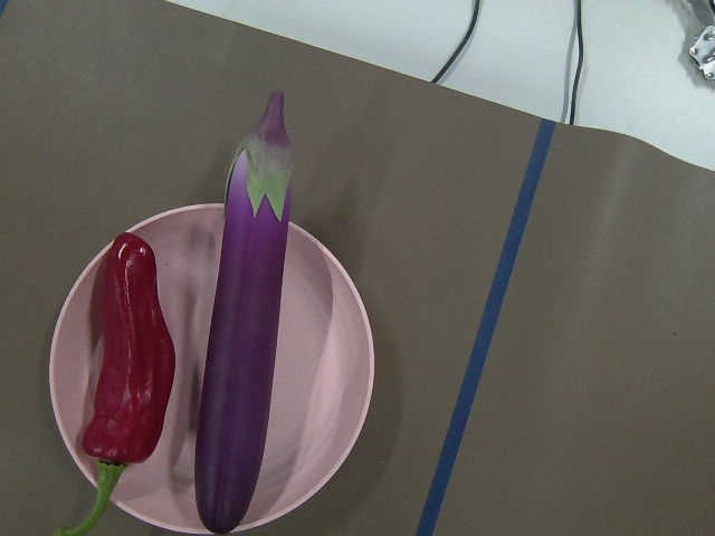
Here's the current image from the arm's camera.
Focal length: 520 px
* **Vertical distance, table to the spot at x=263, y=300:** 51 millimeters
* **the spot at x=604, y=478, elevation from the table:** 0 millimeters
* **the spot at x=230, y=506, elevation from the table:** 41 millimeters
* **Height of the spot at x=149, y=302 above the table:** 37 millimeters
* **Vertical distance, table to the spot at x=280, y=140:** 66 millimeters
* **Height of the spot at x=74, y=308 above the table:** 27 millimeters
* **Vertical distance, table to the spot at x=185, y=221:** 21 millimeters
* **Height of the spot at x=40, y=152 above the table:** 0 millimeters
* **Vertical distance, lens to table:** 347 millimeters
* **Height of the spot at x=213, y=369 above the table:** 44 millimeters
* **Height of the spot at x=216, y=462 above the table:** 44 millimeters
